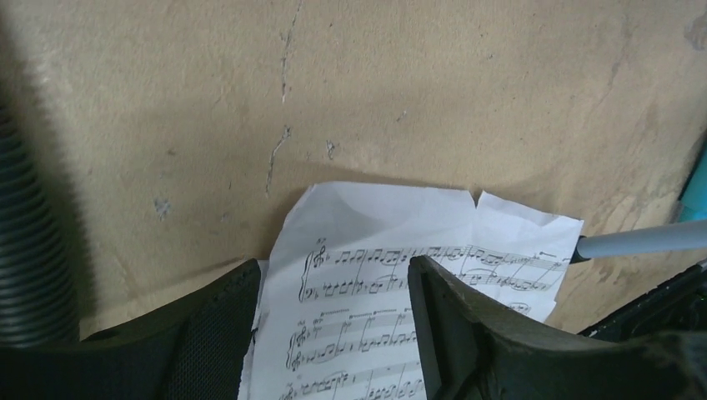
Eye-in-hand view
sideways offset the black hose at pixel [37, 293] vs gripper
It's 3.6 inches to the left.
